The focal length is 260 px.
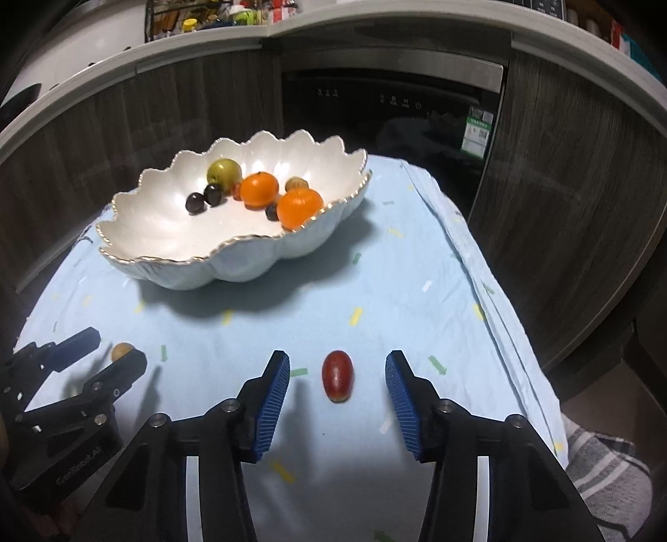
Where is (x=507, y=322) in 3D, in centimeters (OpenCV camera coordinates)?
(13.3, 2.7, 16.8)

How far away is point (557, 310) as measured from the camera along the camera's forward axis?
1.125 feet

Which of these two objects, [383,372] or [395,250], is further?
[395,250]

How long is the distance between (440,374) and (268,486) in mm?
120

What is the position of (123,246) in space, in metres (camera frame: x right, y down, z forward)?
(-0.200, -0.038, 0.176)

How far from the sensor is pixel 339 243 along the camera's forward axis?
0.237 metres

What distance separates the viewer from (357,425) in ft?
0.415

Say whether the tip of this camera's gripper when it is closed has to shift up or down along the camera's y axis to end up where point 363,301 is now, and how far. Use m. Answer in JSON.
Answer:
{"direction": "up", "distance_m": 0.026}

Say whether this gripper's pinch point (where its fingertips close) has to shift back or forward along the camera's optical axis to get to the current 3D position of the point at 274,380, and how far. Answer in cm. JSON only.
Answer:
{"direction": "back", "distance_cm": 3.4}

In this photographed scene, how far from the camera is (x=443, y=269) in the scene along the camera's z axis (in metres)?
0.211

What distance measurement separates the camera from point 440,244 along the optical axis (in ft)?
0.771

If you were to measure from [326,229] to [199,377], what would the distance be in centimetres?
13.2

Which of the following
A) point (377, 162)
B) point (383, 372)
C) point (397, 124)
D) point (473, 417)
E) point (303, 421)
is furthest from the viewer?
point (397, 124)

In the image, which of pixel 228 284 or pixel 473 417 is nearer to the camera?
pixel 473 417

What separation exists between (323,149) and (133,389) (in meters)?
0.315

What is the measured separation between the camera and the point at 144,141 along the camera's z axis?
16.76 inches

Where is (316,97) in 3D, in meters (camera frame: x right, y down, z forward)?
(-0.052, -0.472, 0.508)

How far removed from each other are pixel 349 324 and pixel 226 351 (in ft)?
0.285

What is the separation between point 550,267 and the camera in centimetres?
32.6

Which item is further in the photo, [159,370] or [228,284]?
[228,284]

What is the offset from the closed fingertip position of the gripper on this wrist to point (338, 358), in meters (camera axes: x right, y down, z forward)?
(-0.001, 0.004, 0.014)

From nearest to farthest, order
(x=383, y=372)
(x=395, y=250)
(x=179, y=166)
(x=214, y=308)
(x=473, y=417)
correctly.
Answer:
(x=473, y=417) → (x=383, y=372) → (x=214, y=308) → (x=395, y=250) → (x=179, y=166)

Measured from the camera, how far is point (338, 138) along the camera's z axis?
0.270 m

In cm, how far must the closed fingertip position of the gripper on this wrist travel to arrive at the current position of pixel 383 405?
4.0

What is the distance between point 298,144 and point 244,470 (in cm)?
34.9

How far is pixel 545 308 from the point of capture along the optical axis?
36.4 centimetres

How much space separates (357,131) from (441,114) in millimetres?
212
